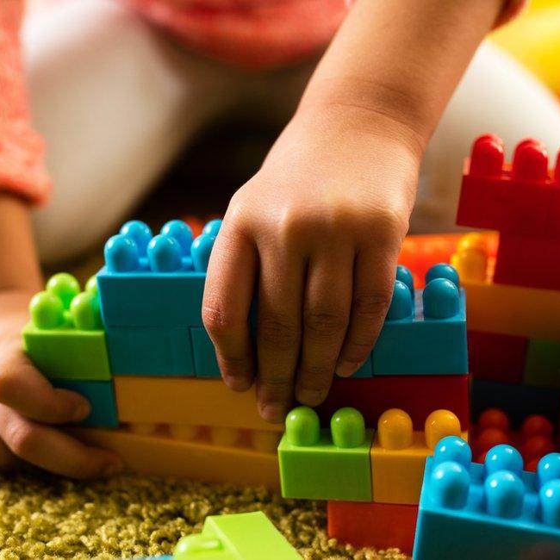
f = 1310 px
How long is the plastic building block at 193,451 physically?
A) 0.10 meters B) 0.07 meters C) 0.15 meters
B) 0.07 meters

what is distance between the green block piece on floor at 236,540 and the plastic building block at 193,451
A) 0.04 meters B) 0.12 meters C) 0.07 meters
C) 0.07 meters

